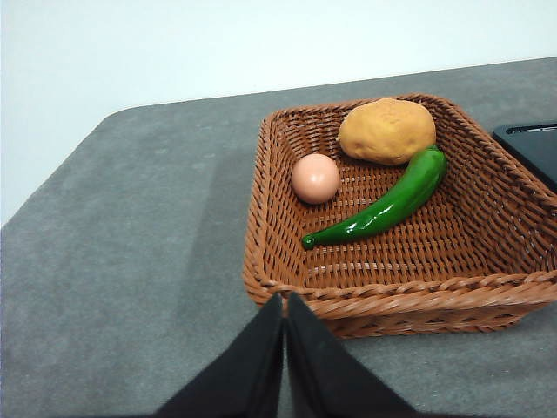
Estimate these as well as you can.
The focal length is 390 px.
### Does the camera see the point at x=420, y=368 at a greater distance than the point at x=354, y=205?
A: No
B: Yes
A

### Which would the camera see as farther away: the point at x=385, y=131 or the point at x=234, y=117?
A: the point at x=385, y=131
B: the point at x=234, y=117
B

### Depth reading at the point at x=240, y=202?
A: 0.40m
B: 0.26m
A

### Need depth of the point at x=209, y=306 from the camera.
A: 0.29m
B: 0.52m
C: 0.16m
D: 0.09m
A

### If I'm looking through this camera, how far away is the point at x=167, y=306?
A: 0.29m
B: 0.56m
A

